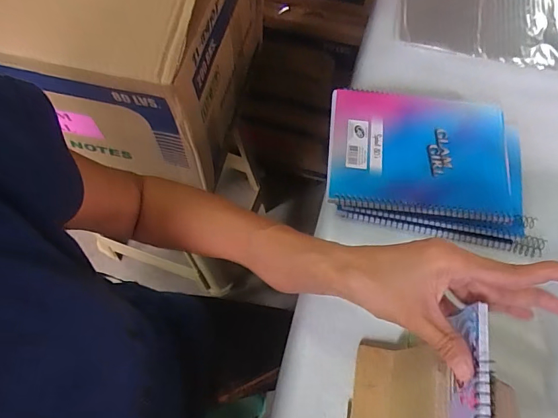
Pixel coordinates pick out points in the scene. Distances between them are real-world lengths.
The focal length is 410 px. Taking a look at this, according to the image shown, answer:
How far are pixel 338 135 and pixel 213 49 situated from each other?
174mm

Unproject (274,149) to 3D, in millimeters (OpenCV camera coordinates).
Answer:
(-14, -171, 1182)

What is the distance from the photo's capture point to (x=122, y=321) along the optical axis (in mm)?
323

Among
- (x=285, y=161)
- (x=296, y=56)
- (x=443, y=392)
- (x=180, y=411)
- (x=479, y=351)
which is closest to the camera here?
(x=479, y=351)

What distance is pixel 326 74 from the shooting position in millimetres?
830

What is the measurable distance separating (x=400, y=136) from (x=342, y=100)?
0.080 metres

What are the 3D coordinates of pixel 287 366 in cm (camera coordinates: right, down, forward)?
(0.9, 15.7, 41.3)

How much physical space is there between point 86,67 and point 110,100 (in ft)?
0.176

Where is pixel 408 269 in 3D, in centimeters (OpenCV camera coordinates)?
(8.9, 4.1, 28.2)

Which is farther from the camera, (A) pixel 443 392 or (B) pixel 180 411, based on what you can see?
(B) pixel 180 411

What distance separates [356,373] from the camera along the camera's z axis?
0.399 m

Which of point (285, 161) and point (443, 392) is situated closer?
point (443, 392)

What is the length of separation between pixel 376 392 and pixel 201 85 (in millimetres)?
365

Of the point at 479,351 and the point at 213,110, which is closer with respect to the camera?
the point at 479,351

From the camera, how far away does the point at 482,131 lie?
1.552 ft

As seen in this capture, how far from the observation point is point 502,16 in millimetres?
609

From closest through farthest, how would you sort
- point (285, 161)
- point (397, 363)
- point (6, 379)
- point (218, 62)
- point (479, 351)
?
point (6, 379) < point (479, 351) < point (397, 363) < point (218, 62) < point (285, 161)

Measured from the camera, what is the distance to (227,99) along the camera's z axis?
1.958 ft

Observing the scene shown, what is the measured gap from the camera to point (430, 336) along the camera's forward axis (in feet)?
0.911

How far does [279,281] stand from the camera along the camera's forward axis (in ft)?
1.106

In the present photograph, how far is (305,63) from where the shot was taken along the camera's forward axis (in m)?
0.820

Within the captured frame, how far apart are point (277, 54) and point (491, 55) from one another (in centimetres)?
39.5

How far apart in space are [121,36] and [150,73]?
13.2cm
